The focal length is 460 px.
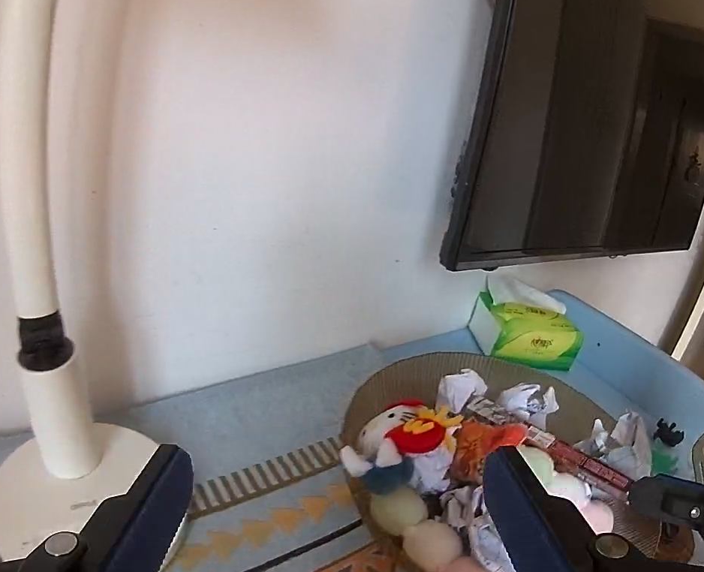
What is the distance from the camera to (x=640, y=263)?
102.4 centimetres

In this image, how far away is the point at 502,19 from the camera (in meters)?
0.306

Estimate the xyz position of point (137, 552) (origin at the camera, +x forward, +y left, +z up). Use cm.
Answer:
(6.9, 4.0, -4.9)

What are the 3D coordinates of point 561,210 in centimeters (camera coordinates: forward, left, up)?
(45.8, -22.5, 8.5)

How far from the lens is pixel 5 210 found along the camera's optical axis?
0.197 m

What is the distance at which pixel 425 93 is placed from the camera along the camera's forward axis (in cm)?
42.1

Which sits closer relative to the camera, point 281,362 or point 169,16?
point 169,16

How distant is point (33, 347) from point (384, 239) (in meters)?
0.345

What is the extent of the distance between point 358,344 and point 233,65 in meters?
0.334

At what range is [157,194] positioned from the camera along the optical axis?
0.318 meters

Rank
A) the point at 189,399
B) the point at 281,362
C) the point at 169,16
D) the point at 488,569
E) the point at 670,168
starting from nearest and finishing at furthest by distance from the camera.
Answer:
1. the point at 488,569
2. the point at 169,16
3. the point at 189,399
4. the point at 281,362
5. the point at 670,168

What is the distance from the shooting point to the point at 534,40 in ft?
1.073

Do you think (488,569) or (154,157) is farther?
(154,157)

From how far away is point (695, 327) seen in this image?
1590 mm

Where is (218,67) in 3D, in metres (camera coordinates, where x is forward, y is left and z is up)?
(0.300, 0.095, 0.161)

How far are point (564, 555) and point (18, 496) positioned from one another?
34.7 cm

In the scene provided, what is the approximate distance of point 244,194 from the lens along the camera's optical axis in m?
0.363

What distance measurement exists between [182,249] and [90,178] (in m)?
0.097

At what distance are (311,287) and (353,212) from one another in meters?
0.084

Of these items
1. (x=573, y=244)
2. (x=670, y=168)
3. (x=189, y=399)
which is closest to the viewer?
(x=189, y=399)

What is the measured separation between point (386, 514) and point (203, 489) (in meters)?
0.147

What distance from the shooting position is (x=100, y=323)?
1.086ft
